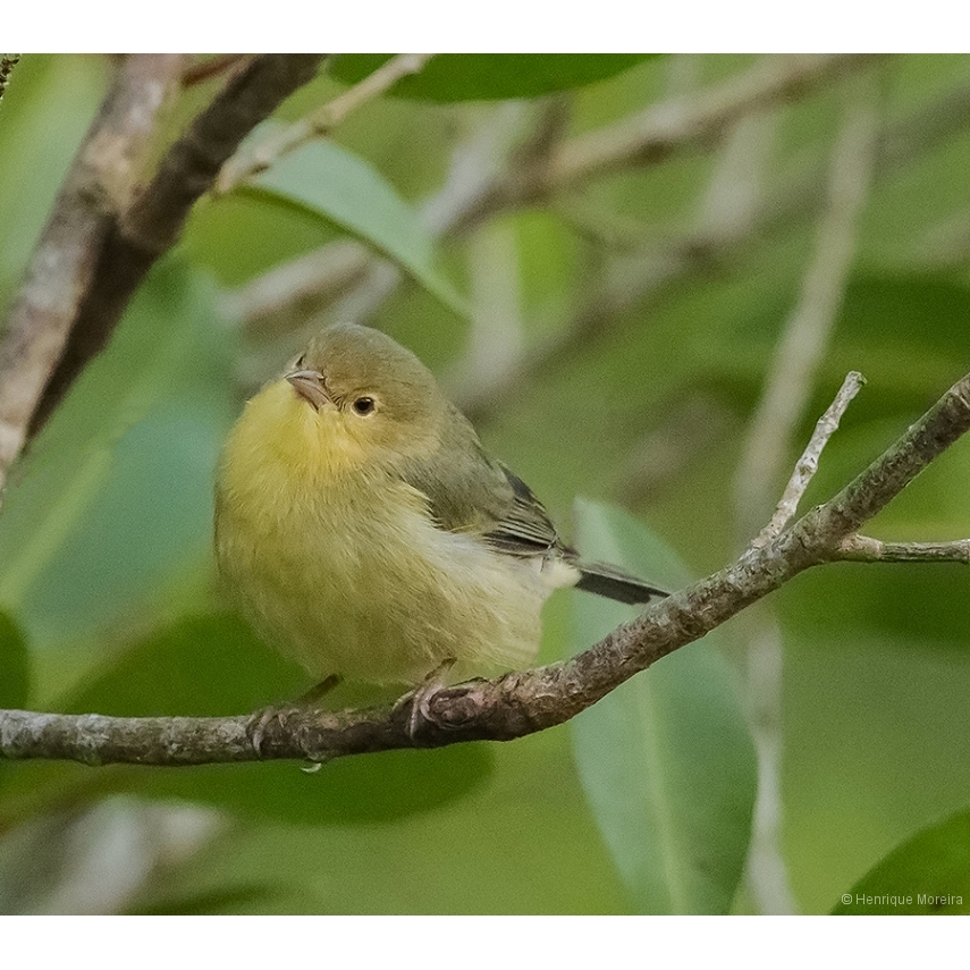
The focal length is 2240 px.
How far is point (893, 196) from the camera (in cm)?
58.9
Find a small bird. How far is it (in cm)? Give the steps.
Pixel: (386, 525)
Opposite edges: (242, 413), (537, 646)
Size in the image = √((537 − 242)² + (646 − 413)²) = 376 px
True size ≈ 7.6 cm
Distance from the camera = focal length × true size / size in the image = 2240 × 7.6 / 376 = 45.3 cm
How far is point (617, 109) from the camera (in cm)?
61.7
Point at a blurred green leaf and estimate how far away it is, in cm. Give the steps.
Pixel: (250, 685)
Opposite edges: (102, 674), (455, 798)
Size in the image = √((455 − 102)² + (798 − 674)²) = 374 px
True size ≈ 7.6 cm
Distance from the camera = focal length × true size / size in the image = 2240 × 7.6 / 374 = 45.5 cm
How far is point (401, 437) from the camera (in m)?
0.473
